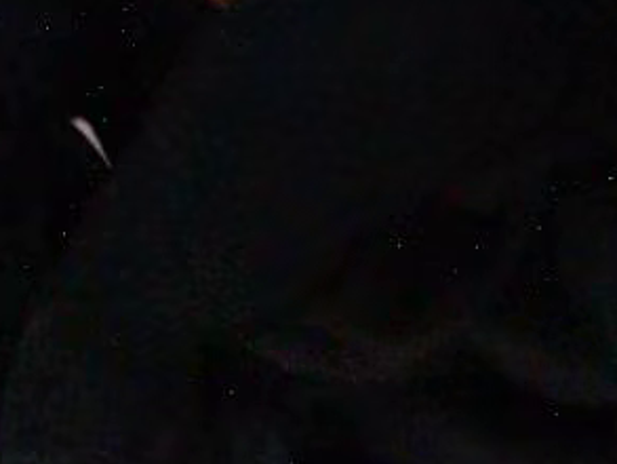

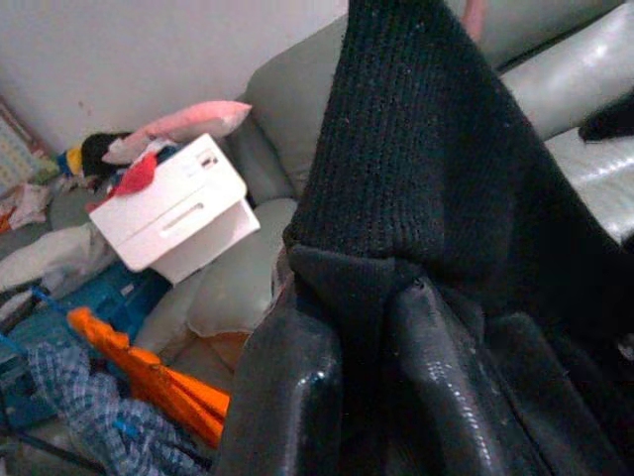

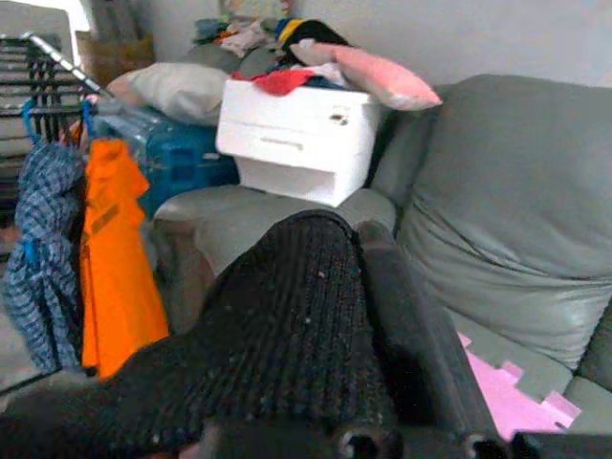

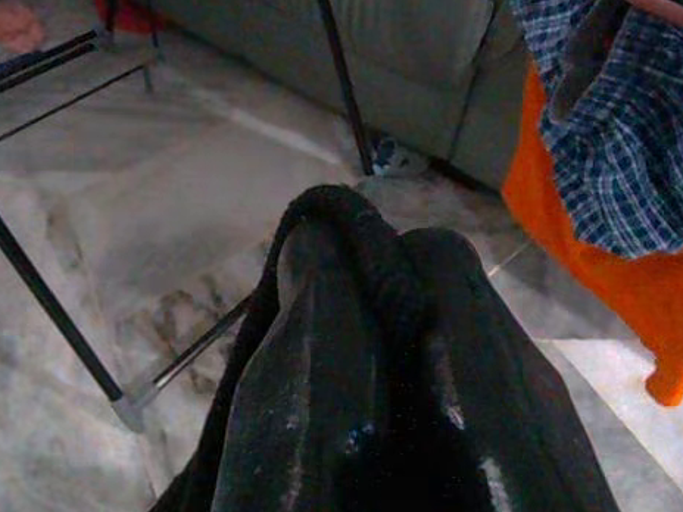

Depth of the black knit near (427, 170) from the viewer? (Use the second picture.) 7.7 centimeters or so.
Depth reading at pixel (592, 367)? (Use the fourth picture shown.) Approximately 83.5 centimeters.
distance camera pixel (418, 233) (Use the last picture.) Around 8.7 centimeters.
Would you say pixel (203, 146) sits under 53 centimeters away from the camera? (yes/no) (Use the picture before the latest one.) no
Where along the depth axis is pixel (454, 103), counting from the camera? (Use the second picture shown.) About 7.9 centimeters from the camera.
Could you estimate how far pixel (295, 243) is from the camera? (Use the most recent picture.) 8.6 centimeters, roughly.
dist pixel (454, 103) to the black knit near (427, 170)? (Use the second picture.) About 1.5 centimeters apart.
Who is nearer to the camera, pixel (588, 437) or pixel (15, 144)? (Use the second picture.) Pixel (588, 437) sits closer.
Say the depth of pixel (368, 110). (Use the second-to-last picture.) About 92.0 centimeters.
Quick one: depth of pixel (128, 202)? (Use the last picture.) Depth: 95.9 centimeters.
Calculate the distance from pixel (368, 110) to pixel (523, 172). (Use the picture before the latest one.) Approximately 36.9 centimeters.
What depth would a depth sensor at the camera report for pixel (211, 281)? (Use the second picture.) 90.9 centimeters, roughly.
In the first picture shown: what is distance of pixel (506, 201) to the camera The depth is 9.3 centimeters.
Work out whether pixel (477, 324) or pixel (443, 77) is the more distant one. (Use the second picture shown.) Pixel (477, 324).
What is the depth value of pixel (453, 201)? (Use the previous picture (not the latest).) The depth is 92.1 centimeters.
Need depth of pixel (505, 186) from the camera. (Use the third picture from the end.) Maybe 9.3 centimeters.
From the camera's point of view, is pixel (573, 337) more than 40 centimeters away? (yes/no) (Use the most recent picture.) yes
